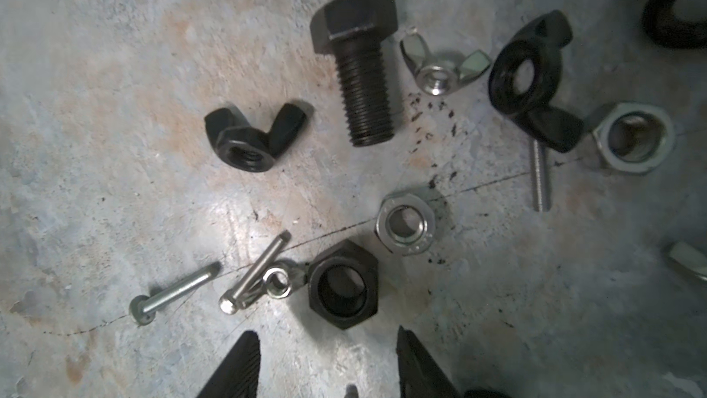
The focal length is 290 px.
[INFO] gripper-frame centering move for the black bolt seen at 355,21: 1.0 cm right / 8.9 cm up.
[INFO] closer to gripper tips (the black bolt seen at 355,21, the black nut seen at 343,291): The black nut.
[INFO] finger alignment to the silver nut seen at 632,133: 9.5 cm right / 6.1 cm up.
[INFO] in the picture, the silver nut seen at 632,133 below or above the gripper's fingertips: Above.
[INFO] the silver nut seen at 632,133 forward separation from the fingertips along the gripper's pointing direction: 2.3 cm.
